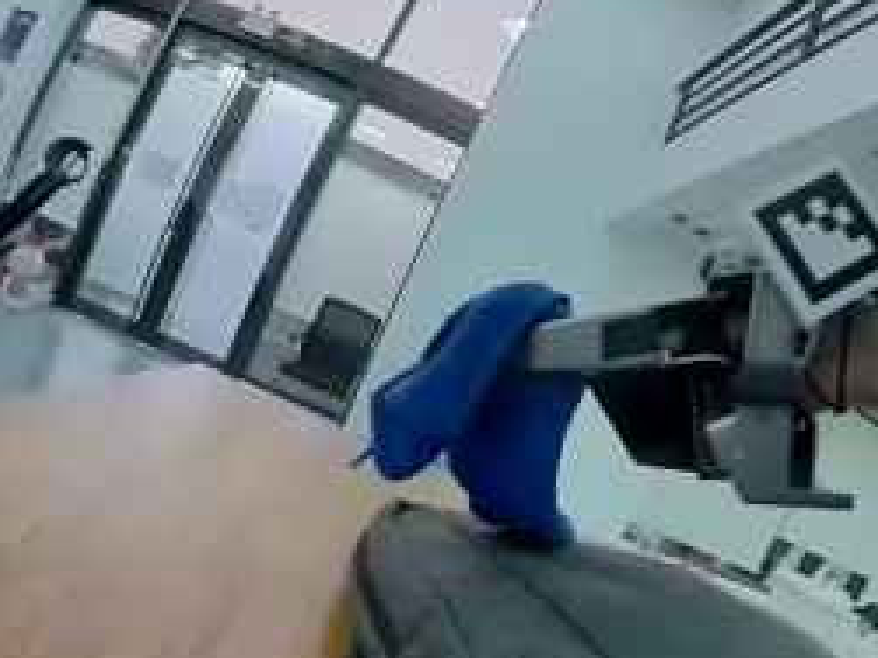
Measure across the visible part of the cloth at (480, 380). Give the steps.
Real span: about 12.1 cm
Endpoints: (469, 498), (489, 292)
Span in the image = sqrt((489 - 469)^2 + (498 - 292)^2) = 207 px
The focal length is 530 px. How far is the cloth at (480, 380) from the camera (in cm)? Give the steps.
Depth = focal length * real span / span in the image = 530 * 12.1 / 207 = 31.0 cm
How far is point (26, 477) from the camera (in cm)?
34.0
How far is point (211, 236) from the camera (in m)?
3.87
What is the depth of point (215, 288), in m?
3.93
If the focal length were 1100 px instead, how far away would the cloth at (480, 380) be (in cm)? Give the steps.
Depth = focal length * real span / span in the image = 1100 * 12.1 / 207 = 64.3 cm
